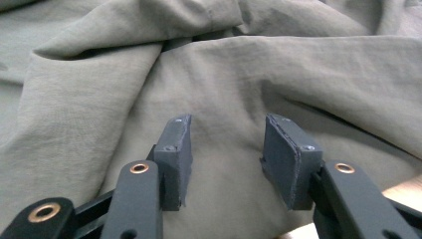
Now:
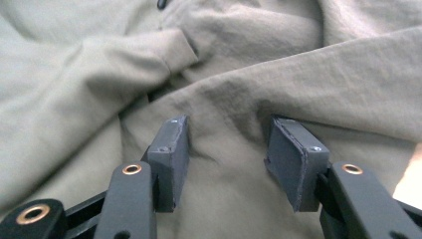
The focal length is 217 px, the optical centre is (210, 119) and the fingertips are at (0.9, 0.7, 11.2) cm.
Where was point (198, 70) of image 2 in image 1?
out of view
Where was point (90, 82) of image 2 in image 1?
out of view
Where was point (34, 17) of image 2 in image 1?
out of view
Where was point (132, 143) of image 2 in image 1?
[225, 8]
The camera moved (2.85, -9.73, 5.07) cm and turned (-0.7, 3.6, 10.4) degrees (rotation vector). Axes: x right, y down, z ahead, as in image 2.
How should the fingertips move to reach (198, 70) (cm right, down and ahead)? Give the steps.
Same point in image 1: out of view, so can't triangulate
Depth ≈ 13.8 cm
Right of the camera = (x - centre x) * depth / focal length = (198 - 210) * 13.8 / 217 = -0.8 cm
Down from the camera = (y - centre y) * depth / focal length = (70 - 119) * 13.8 / 217 = -3.1 cm
From the fingertips = (right, down, depth) - fingertips = (-0.8, -3.1, 13.8) - (0.9, 0.7, 11.2) = (-1.7, -3.8, 2.6) cm
Is that point where the fingertips would close? no
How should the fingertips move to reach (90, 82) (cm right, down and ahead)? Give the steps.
Same point in image 1: out of view, so can't triangulate
Depth ≈ 10.2 cm
Right of the camera = (x - centre x) * depth / focal length = (90 - 210) * 10.2 / 217 = -5.6 cm
Down from the camera = (y - centre y) * depth / focal length = (82 - 119) * 10.2 / 217 = -1.7 cm
From the fingertips = (right, down, depth) - fingertips = (-5.6, -1.7, 10.2) - (0.9, 0.7, 11.2) = (-6.5, -2.4, -1.0) cm
Is that point where the fingertips would close? no
